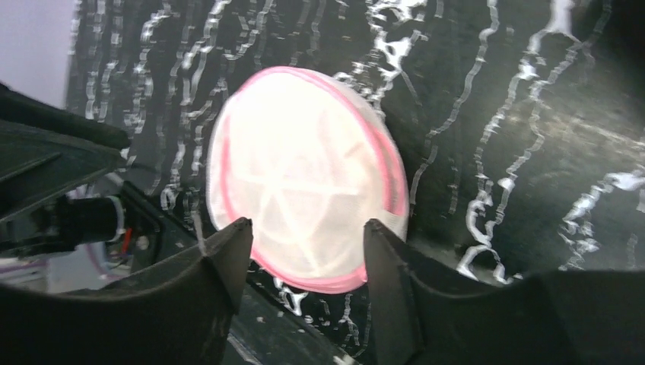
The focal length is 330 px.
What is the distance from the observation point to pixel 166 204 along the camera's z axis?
0.417 meters

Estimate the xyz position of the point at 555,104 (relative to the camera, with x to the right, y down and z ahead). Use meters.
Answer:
(0.137, -0.048, 0.192)

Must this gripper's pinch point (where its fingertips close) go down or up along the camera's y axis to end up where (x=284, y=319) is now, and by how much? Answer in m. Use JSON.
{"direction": "down", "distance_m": 0.110}

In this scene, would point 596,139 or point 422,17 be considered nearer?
point 596,139

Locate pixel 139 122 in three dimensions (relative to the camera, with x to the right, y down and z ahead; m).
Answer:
(-0.252, -0.087, 0.450)

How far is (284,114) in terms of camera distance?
0.736 ft

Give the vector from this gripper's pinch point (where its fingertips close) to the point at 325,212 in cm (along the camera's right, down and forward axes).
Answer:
(1.0, -0.1, 6.2)

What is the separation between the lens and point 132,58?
458 mm

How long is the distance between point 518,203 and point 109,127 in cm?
29.5

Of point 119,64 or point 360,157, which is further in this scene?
point 119,64

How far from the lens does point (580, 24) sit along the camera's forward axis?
18.4 cm

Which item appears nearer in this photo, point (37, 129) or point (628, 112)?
point (628, 112)

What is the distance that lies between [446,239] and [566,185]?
77 millimetres

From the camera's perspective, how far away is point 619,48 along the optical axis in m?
0.176

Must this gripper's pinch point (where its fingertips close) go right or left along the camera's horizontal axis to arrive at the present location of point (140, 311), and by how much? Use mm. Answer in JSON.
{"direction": "left", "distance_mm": 21}

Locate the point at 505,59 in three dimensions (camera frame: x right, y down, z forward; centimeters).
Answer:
(11.5, -7.9, 20.6)

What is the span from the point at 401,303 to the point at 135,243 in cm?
47.9

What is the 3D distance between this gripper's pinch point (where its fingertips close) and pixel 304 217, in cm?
7.0

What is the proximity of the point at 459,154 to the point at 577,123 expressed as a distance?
0.066 metres

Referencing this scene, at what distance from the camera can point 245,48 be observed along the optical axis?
1.095ft

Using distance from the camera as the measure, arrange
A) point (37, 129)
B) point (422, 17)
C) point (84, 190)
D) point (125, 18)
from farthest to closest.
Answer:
1. point (84, 190)
2. point (125, 18)
3. point (422, 17)
4. point (37, 129)

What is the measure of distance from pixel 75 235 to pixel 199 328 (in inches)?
17.02

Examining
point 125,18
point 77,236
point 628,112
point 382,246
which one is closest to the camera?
point 382,246

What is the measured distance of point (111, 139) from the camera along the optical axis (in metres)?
0.250

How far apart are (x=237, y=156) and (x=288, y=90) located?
0.073m

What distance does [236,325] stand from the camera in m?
0.111

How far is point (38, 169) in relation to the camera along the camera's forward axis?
20.6 centimetres
